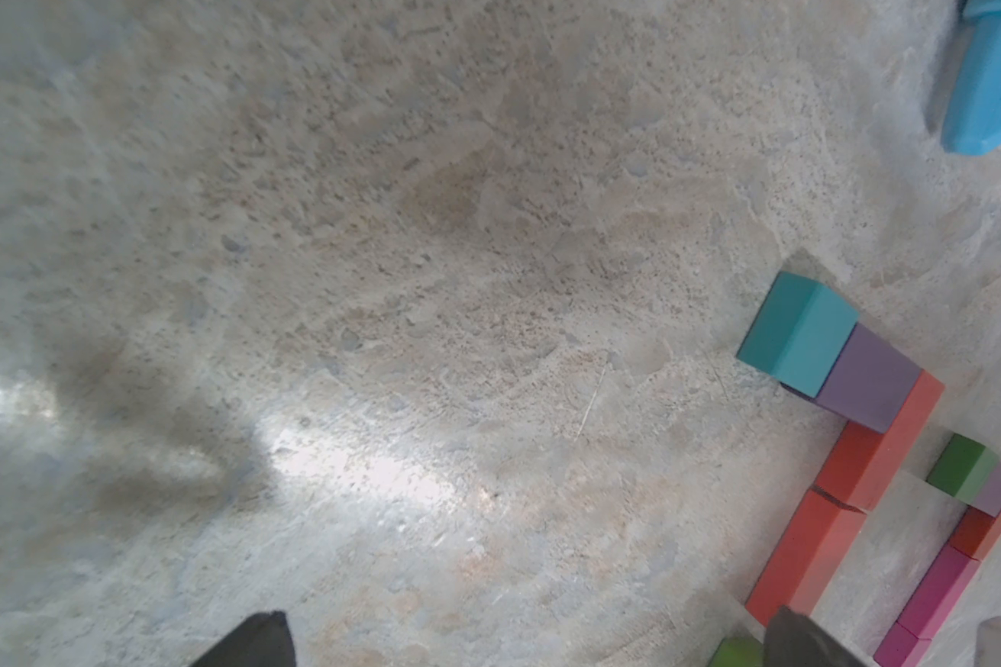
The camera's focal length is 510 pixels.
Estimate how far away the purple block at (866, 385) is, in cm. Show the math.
Actual size: about 2.9 cm
Opposite edges: (847, 418), (891, 346)
Apparent size = sqrt((891 - 847)^2 + (418 - 346)^2) = 84 px
Distance = focal length * actual size / apparent size = 510 * 2.9 / 84 = 17.6 cm
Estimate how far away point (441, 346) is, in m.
0.12
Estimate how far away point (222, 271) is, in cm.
9.1
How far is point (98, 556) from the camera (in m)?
0.10
